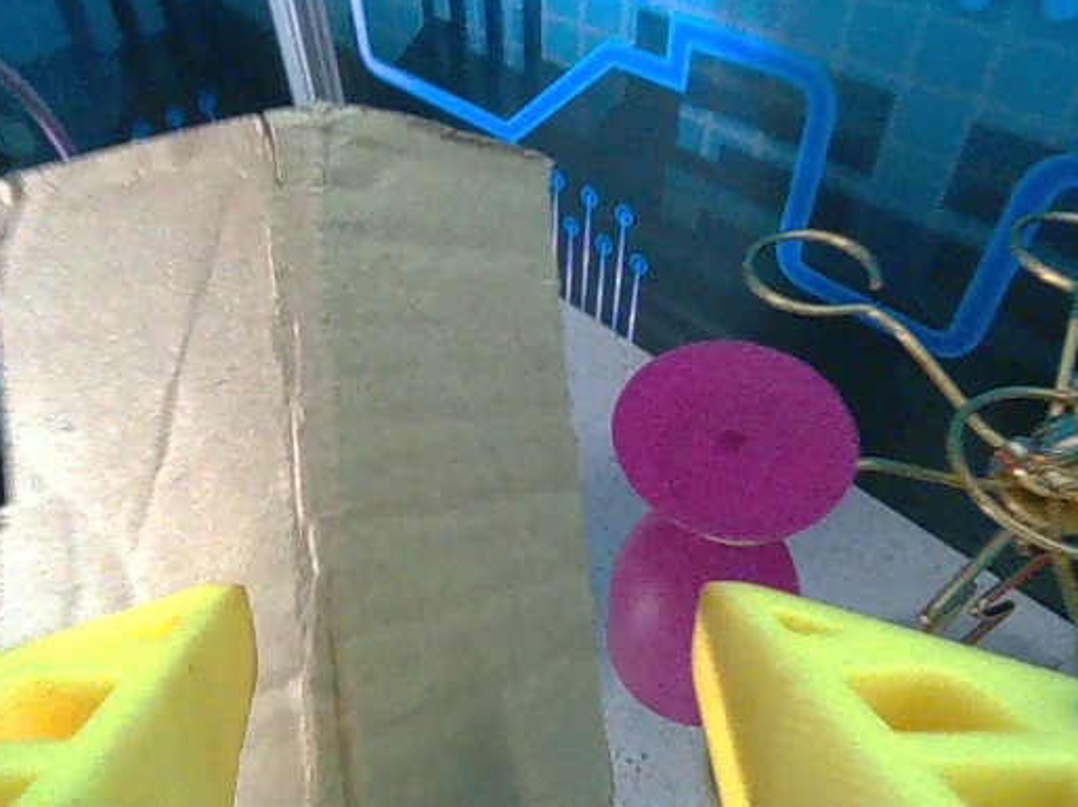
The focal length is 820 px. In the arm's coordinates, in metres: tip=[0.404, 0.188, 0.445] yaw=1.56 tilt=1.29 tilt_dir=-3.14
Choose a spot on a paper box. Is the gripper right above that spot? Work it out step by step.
Paper box: pixel (282, 355)
Where the gripper would land: (488, 754)
Error right in the image ≈ -0.023 m
Error up in the image ≈ 0.031 m
Image right, in the arm's axes = (cos(yaw), sin(yaw)) = (cos(1.56), sin(1.56)) = (0.011, 1.000)
Image up, in the arm's axes = (-sin(yaw), cos(yaw)) = (-1.000, 0.011)
Move = error right × image right + error up × image up = -0.023 × (0.011, 1.000) + 0.031 × (-1.000, 0.011) = (-0.031, -0.023) m
Target = tip + move = (0.404, 0.188) + (-0.031, -0.023) = (0.373, 0.165) m
Length of the move = √((-0.031)² + (-0.023)²) = 0.039 m
Lined up (within 0.02 m)? 0.039 ≥ 0.02, so no
